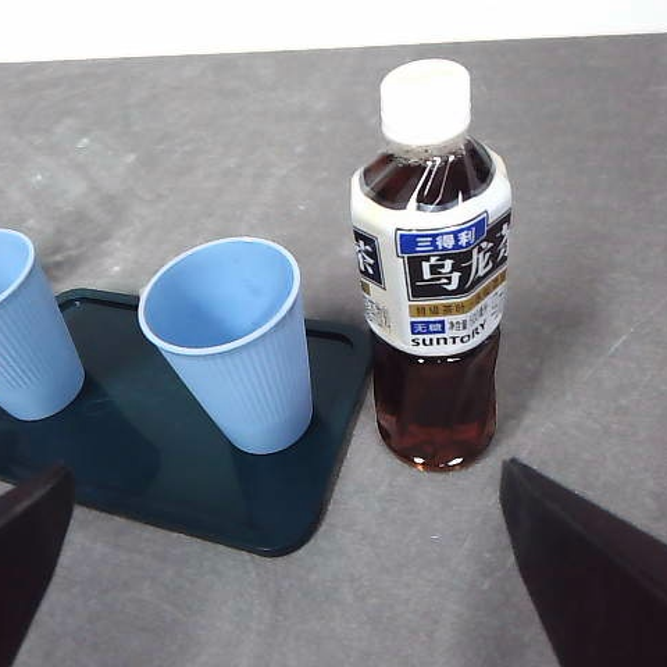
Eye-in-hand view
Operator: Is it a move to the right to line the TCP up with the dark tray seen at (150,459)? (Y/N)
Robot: N.
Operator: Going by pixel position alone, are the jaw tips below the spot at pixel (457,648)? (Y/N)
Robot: N.
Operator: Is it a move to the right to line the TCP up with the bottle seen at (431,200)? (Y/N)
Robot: Y.
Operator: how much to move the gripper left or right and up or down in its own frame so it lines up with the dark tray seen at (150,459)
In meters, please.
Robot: Left by 0.082 m, down by 0.135 m.
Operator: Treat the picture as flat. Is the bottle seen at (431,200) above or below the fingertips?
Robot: Above.
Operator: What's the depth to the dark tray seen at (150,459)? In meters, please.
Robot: About 0.376 m.
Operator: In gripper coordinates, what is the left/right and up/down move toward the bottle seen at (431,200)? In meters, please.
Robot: Right by 0.050 m, up by 0.036 m.
